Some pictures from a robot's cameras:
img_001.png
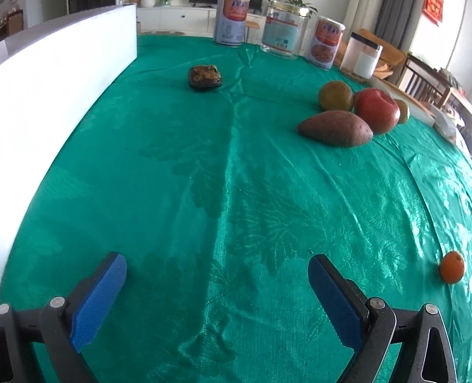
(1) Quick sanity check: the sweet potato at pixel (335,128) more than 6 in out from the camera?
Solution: yes
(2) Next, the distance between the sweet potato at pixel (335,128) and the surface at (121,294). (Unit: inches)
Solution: 8.7 in
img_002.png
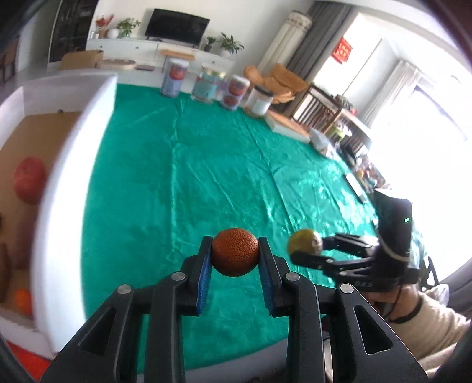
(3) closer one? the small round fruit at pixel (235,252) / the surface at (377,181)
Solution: the small round fruit at pixel (235,252)
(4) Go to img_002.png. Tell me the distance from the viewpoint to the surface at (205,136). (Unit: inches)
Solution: 17.0 in
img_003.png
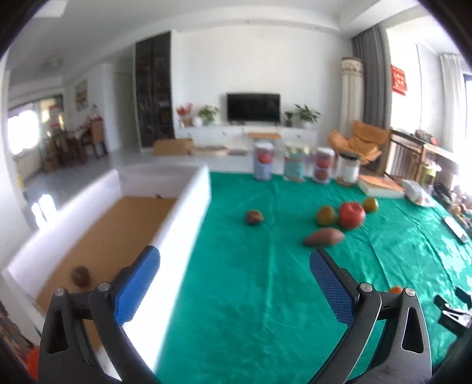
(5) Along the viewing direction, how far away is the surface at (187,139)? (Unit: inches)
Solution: 107.6 in
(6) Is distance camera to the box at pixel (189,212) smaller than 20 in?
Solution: yes
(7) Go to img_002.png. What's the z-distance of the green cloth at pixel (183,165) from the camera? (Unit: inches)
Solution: 13.4 in
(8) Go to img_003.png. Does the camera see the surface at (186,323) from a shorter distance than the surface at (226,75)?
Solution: yes
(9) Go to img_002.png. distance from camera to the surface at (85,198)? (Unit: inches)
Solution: 8.1 in
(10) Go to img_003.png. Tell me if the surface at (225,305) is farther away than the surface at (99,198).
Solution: no
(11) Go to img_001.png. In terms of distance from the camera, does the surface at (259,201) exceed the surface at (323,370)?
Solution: yes
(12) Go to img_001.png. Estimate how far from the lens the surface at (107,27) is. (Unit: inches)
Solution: 7.2 in
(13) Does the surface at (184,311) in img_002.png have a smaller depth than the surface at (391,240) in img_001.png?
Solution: yes
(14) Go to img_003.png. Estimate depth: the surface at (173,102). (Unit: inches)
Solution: 107.4 in
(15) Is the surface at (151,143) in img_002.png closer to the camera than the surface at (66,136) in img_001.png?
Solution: no
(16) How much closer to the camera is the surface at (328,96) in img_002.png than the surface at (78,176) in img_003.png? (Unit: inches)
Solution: 14.3 in
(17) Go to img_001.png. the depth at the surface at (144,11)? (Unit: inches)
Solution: 72.7 in
